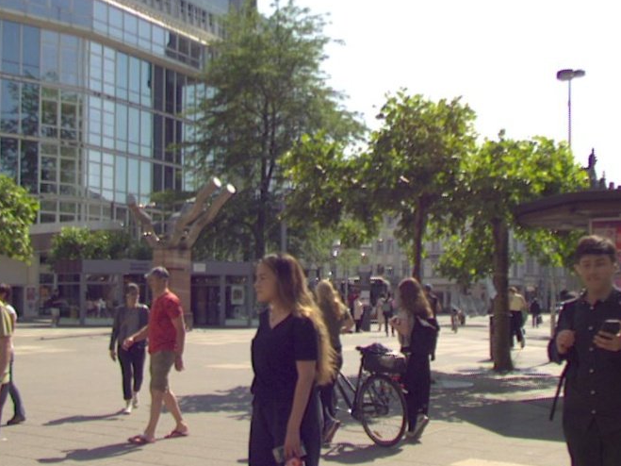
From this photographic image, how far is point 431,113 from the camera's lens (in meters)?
15.8

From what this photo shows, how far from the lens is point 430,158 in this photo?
14.5m

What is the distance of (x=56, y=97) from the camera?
7023 centimetres

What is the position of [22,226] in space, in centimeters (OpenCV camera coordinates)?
(-947, -21, 3012)

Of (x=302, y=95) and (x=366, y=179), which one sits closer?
(x=366, y=179)

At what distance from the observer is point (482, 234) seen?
20.6 metres

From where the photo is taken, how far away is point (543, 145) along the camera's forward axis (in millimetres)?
18546

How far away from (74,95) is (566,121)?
39.9m

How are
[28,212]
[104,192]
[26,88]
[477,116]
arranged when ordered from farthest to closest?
[104,192] > [26,88] > [28,212] > [477,116]

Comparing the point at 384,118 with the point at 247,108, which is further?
the point at 247,108

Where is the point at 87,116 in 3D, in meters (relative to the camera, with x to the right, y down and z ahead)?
(-17.42, -8.80, 72.12)

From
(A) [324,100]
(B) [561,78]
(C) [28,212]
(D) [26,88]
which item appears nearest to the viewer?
(C) [28,212]

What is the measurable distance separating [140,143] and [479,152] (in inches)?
2556

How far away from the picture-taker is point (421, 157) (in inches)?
598

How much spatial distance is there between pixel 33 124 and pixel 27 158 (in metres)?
2.68

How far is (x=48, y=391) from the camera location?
15184 mm

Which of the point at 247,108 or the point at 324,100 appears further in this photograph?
the point at 247,108

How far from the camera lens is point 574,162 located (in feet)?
59.7

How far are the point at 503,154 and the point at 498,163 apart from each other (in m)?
0.40

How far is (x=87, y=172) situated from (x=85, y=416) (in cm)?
6217

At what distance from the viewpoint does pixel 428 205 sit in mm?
16408

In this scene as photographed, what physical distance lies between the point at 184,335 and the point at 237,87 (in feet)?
171

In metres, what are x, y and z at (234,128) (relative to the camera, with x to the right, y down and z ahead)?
(-5.23, -6.78, 63.06)
